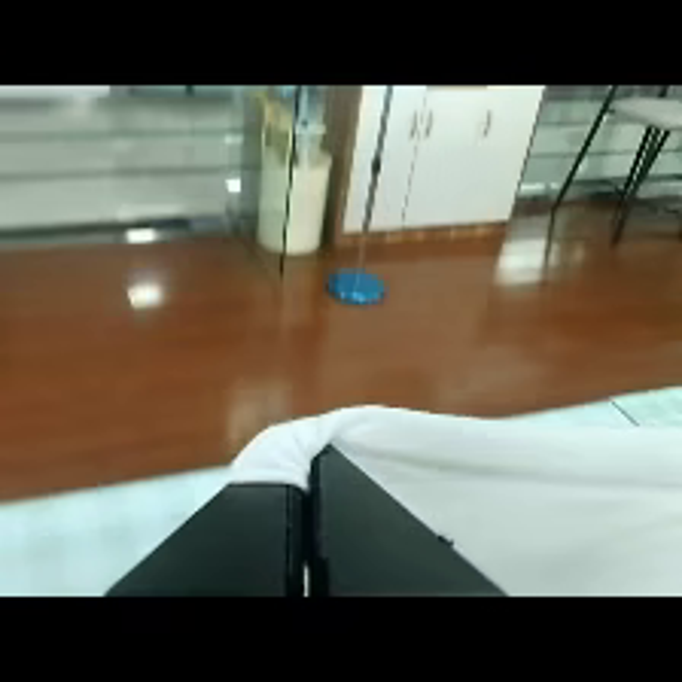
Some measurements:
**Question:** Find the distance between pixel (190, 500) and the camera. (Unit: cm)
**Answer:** 89.6 centimetres

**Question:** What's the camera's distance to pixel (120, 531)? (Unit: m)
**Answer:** 0.849 metres

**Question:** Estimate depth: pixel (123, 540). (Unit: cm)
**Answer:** 83.7 centimetres

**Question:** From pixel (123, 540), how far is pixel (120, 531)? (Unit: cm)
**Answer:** 1.6 centimetres

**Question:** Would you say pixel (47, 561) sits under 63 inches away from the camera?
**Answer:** yes

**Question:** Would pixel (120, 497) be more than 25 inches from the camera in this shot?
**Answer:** yes

